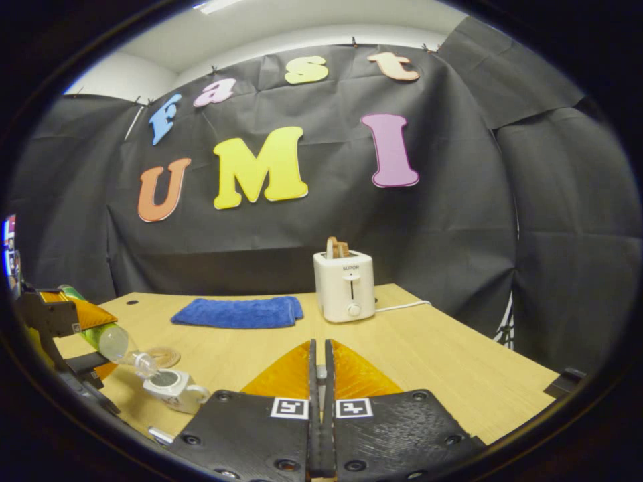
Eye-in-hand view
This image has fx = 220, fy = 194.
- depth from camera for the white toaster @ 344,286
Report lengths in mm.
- approximately 469 mm
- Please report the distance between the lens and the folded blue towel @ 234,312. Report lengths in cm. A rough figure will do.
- approximately 56 cm
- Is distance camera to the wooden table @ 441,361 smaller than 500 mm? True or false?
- true
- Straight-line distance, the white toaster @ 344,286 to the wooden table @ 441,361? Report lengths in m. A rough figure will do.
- approximately 0.27 m
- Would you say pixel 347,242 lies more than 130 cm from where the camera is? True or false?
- false
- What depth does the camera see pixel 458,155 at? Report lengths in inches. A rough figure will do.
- approximately 25 in
